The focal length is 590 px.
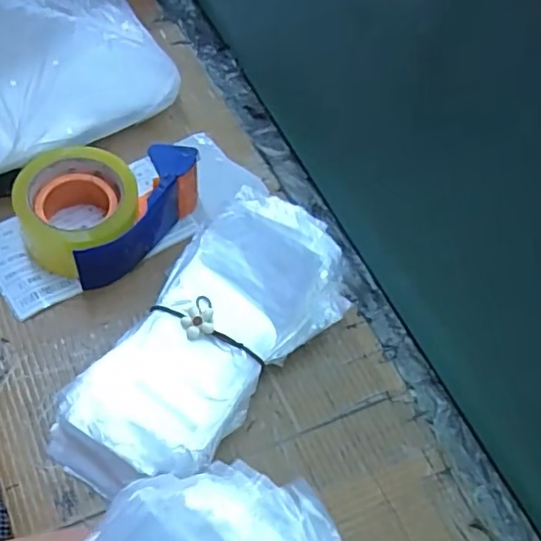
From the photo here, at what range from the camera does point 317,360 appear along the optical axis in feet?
1.622

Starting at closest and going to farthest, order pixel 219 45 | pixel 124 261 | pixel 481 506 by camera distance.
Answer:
pixel 481 506 < pixel 124 261 < pixel 219 45

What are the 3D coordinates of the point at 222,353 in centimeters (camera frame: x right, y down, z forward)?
(-3.7, 6.4, 44.6)

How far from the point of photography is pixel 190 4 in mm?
742

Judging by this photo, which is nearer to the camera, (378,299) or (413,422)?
(413,422)

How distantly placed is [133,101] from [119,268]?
17.2 cm

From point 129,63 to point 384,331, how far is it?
32.9cm

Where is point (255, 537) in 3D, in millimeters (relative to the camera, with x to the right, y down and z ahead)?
(-7, 124, 263)

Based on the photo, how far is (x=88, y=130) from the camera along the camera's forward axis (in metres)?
0.559

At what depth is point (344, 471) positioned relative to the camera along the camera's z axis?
44.5 cm

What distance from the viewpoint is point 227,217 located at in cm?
49.2

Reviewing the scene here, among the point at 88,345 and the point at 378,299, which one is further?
the point at 378,299

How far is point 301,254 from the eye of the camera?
473mm

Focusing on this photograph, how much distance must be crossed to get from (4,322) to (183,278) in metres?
0.156

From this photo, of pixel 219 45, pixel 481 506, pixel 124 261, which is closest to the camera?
pixel 481 506

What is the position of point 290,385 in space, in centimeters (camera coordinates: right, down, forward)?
(1.6, 9.4, 47.7)

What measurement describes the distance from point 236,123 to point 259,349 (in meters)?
0.277

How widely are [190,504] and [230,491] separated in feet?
0.080

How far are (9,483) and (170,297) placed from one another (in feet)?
0.612

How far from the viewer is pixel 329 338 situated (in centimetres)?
50.7

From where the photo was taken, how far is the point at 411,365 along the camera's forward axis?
50.9 cm

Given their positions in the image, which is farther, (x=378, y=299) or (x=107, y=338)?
(x=378, y=299)

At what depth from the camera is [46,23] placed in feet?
1.601
